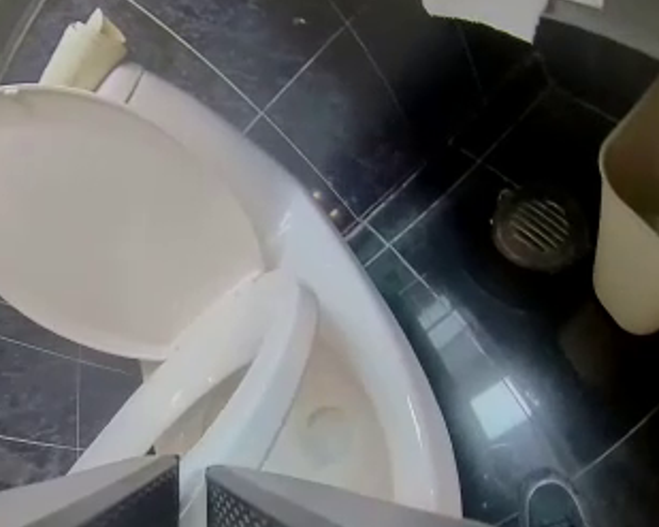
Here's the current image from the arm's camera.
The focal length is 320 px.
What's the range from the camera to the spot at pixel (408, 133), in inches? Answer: 32 inches
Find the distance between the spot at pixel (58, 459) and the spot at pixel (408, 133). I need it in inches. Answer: 41 inches
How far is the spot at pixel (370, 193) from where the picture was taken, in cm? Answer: 87 centimetres
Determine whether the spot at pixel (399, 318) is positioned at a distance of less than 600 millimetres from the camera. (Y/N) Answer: N
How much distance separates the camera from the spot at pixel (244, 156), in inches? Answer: 17 inches
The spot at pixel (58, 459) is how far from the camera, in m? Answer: 0.40 metres
